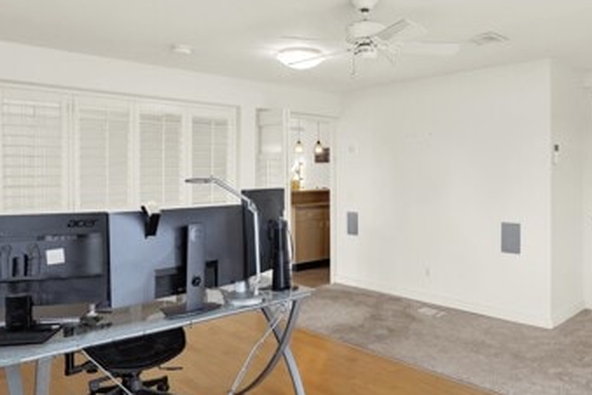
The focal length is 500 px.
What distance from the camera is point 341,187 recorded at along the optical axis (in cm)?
622

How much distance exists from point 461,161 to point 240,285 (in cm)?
312

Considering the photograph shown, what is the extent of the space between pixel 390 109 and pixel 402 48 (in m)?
2.67

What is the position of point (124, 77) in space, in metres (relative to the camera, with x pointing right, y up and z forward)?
(-1.49, 1.07, 4.67)

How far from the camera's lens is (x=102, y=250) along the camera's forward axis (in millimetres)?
2286

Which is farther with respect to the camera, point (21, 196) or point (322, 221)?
point (322, 221)

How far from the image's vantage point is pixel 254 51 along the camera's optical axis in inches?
164

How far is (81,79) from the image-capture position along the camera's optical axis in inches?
176

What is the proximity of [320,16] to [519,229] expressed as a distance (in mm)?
2715

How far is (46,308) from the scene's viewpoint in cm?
250

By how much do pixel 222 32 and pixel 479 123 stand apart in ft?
8.48

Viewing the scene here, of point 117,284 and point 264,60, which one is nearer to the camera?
point 117,284

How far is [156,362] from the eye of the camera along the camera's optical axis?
2.78m

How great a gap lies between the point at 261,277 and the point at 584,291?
12.0 feet

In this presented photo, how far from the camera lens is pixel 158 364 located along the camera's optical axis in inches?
110

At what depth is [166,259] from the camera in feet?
7.83

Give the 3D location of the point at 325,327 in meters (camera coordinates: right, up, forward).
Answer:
(0.29, -1.17, 4.58)

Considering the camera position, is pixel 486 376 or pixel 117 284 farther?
pixel 486 376

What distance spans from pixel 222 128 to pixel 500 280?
3180 millimetres

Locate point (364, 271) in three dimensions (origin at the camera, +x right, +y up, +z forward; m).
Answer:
(0.84, -0.89, 6.00)

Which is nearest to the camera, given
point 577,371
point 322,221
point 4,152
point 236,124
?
point 577,371

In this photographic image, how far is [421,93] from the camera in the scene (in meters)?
5.20

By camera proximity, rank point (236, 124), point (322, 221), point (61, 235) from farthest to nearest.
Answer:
point (322, 221) > point (236, 124) > point (61, 235)
